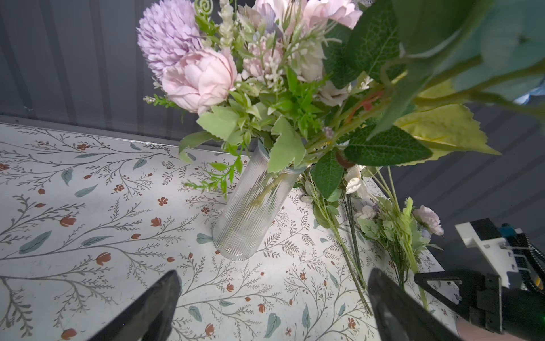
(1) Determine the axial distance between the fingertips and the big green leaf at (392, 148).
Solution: 2.3 inches
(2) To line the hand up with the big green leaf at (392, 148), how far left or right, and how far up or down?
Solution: 3.2 inches right / 1.7 inches up
